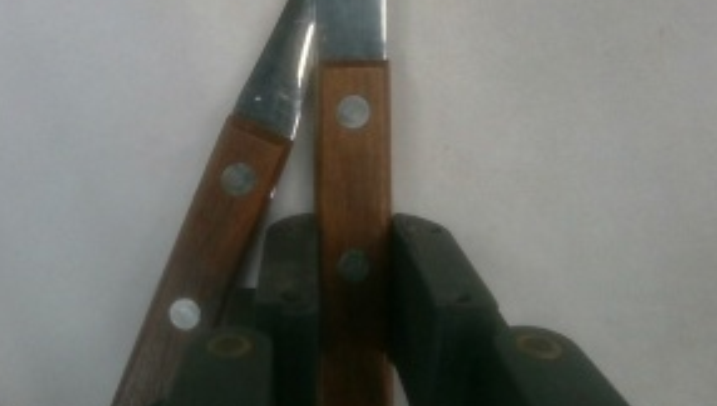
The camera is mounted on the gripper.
Depth to the wooden-handled fork near 214,246, please. In centimeters, please. Tell me briefly. Estimated at 9.5 centimetres.
What's the camera's distance to the wooden-handled knife near 352,171 (centimeters)? Answer in a sentence. The depth is 8.7 centimetres.
Let me know whether point 282,194 is farther from the camera than 20 centimetres. (Y/N) N.
From this vantage point, how far off is point 214,18 (centimeters)? Answer in a sentence. The depth is 10.7 centimetres.
Camera-to-point 429,159 range (centimeters)? Answer in a sentence. The depth is 11.2 centimetres.
Need depth of point 635,63 from the camera. In centimeters, please. Answer in a sentence. I'd say 11.5 centimetres.
